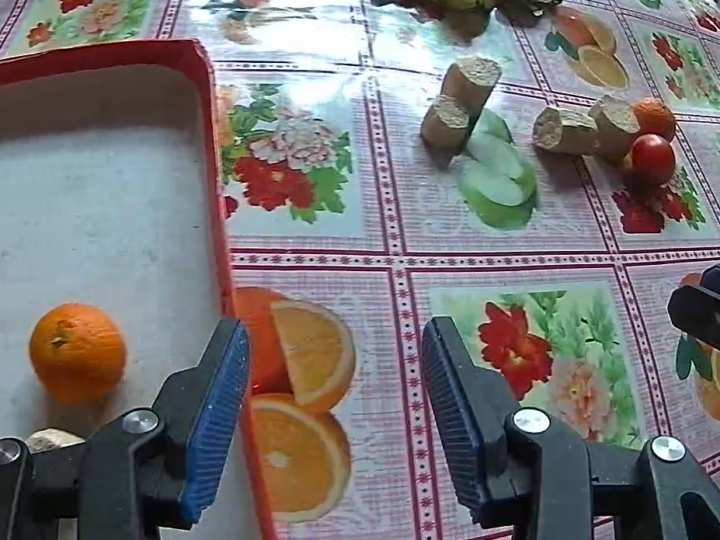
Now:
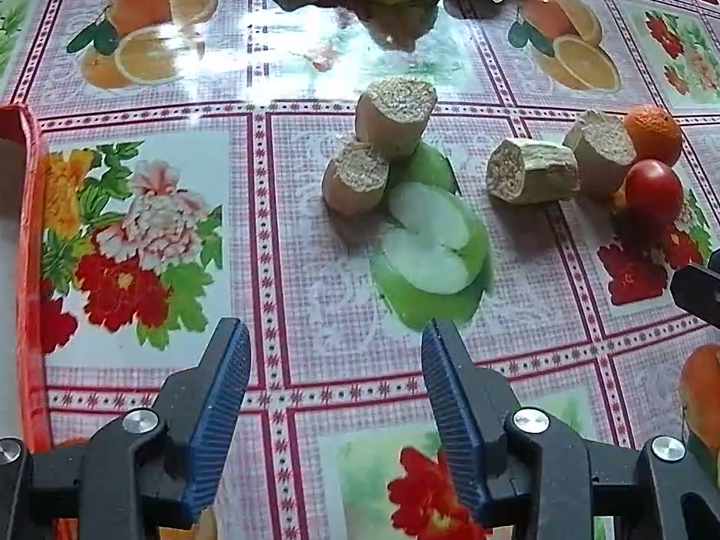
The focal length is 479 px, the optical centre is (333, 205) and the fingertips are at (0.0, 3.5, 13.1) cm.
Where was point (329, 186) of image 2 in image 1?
[428, 123]
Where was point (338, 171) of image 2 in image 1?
[437, 113]
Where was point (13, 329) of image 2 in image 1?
[180, 208]
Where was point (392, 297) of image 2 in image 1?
[473, 203]
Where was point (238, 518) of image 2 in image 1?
[372, 346]
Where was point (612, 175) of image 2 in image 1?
[622, 142]
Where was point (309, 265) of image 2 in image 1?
[414, 176]
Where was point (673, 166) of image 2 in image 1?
[668, 141]
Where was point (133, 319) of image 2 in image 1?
[286, 202]
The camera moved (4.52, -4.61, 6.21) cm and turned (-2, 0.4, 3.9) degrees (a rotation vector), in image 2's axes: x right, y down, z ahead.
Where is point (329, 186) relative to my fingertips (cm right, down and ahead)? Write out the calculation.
Match in image 1: (428, 123)
Lens distortion: small
Corrected for the turn = (428, 123) rotated by (2, -0.4, -3.9) degrees = (419, 100)
Parallax in x = 419 - 329 = 90 px
Pixels from centre = 419 - 333 = 86 px
Depth = (focal length * move right - pixels from centre * move ahead) / parallax = (479 * 4.52 - 86 * 6.21) / 90 = (2165.08 - 534.06) / 90 = 1631.02 / 90 = 18.1 cm
Right of the camera = (x - centre x) * depth / focal length = (329 - 333) * 18.1 / 479 = -0.2 cm
Down from the camera = (y - centre y) * depth / focal length = (186 - 205) * 18.1 / 479 = -0.7 cm
From the fingertips = (right, down, depth) - fingertips = (-0.2, -0.7, 18.1) - (0.0, 3.5, 13.1) = (-0.2, -4.2, 5.0) cm
Between the fingers? no
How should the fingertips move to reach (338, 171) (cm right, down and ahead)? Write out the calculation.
Match in image 1: (437, 113)
Lens distortion: small
Corrected for the turn = (437, 113) rotated by (2, -0.4, -3.9) degrees = (427, 89)
Parallax in x = 427 - 338 = 89 px
Pixels from centre = 427 - 333 = 94 px
Depth = (focal length * move right - pixels from centre * move ahead) / parallax = (479 * 4.52 - 94 * 6.21) / 89 = (2165.08 - 583.74) / 89 = 1581.34 / 89 = 17.8 cm
Right of the camera = (x - centre x) * depth / focal length = (338 - 333) * 17.8 / 479 = 0.2 cm
Down from the camera = (y - centre y) * depth / focal length = (171 - 205) * 17.8 / 479 = -1.3 cm
From the fingertips = (right, down, depth) - fingertips = (0.2, -1.3, 17.8) - (0.0, 3.5, 13.1) = (0.2, -4.8, 4.7) cm
Between the fingers? no
